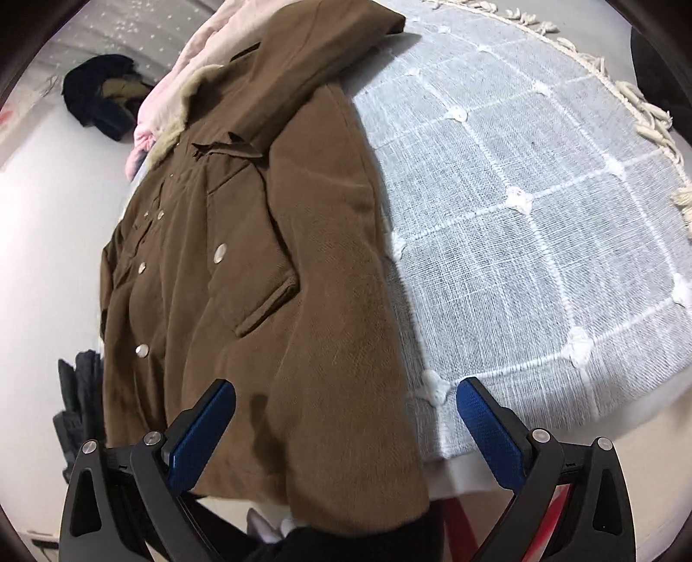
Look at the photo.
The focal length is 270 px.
i need the depth for the spot at (422,412)
Reply in plain English. That's 0.115 metres.
Depth to the spot at (296,342), please. Reply in plain English. About 0.119 metres.
Calculate the distance from the spot at (527,132) to the spot at (296,342). Reply in plain English. Estimated: 0.176 metres.
What is the distance between the spot at (232,320) and the spot at (302,92), measured point to point? Reply in plain English. My estimate is 0.177 metres.
Answer this for the image: the spot at (302,92) closer to the camera than the spot at (527,132)? No.
Which is nearer to us in this shot, the spot at (261,327) or the spot at (418,508)? Reply in plain English. It's the spot at (418,508).
For this image, determine the depth of the spot at (232,320). Reply in plain English. I'd estimate 0.152 metres.
